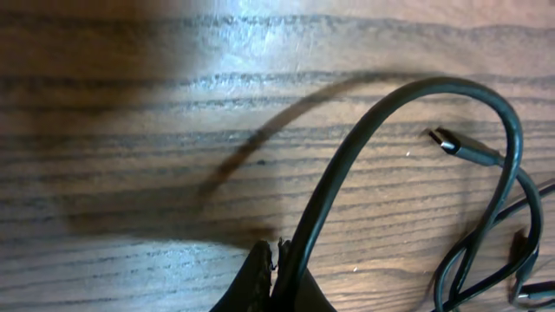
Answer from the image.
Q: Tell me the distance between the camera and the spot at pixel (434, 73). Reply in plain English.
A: 9.8 centimetres or so.
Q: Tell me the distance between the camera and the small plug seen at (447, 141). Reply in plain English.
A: 11.3 centimetres or so.
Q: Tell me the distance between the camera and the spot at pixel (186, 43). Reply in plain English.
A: 6.6 centimetres or so.
